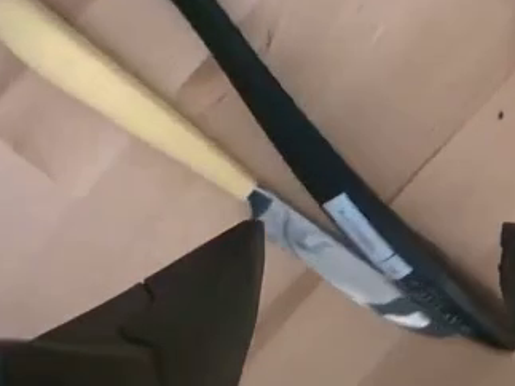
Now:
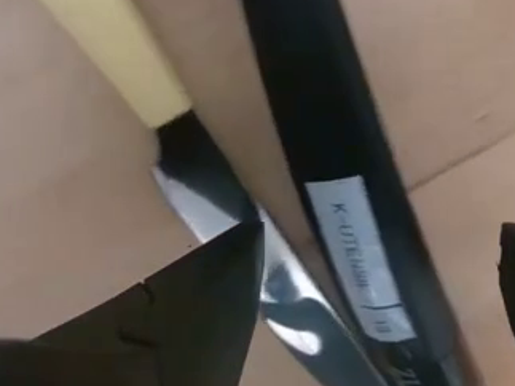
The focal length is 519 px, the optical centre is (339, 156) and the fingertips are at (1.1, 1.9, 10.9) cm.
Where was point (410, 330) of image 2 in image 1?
[408, 267]
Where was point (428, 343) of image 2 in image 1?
[422, 272]
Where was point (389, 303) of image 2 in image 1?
[389, 255]
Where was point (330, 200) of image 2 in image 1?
[336, 209]
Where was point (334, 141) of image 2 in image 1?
[327, 178]
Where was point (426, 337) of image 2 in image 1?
[418, 268]
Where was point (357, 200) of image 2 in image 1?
[349, 205]
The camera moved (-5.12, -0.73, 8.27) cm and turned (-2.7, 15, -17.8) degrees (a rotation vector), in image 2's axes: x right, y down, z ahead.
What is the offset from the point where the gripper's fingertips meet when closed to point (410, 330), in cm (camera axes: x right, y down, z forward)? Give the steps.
Match in image 1: (408, 267)
Lens distortion: small
With the camera's turn undone = (408, 267) rotated by (2.7, -15, 17.8) degrees = (240, 237)
Parallax in x = 240 − 410 = -170 px
Pixels from centre = 240 − 339 = -99 px
Depth = (focal length × move right − pixels from centre × move ahead) / parallax = (519 × (-5.12) − (-99) × 8.27) / (-170) = (-2657.28 − (-818.73)) / (-170) = -1838.55 / (-170) = 10.8 cm
Right of the camera = (x − centre x) × depth / focal length = (410 − 339) × 10.8 / 519 = 1.5 cm
Down from the camera = (y − centre y) × depth / focal length = (330 − 156) × 10.8 / 519 = 3.6 cm
Offset = (right, down, depth) − fingertips = (1.5, 3.6, 10.8) − (1.1, 1.9, 10.9) = (0.4, 1.7, -0.1) cm
Is that point where the fingertips would close? maybe
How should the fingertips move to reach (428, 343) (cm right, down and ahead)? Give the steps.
Match in image 1: (422, 272)
Lens distortion: small
With the camera's turn undone = (422, 272) rotated by (2.7, -15, 17.8) degrees = (252, 246)
Parallax in x = 252 − 428 = -176 px
Pixels from centre = 252 − 339 = -87 px
Depth = (focal length × move right − pixels from centre × move ahead) / parallax = (519 × (-5.12) − (-87) × 8.27) / (-176) = (-2657.28 − (-719.49)) / (-176) = -1937.79 / (-176) = 11.0 cm
Right of the camera = (x − centre x) × depth / focal length = (428 − 339) × 11.0 / 519 = 1.9 cm
Down from the camera = (y − centre y) × depth / focal length = (343 − 156) × 11.0 / 519 = 4.0 cm
Offset = (right, down, depth) − fingertips = (1.9, 4.0, 11.0) − (1.1, 1.9, 10.9) = (0.8, 2.1, 0.1) cm
Is that point where the fingertips would close? no
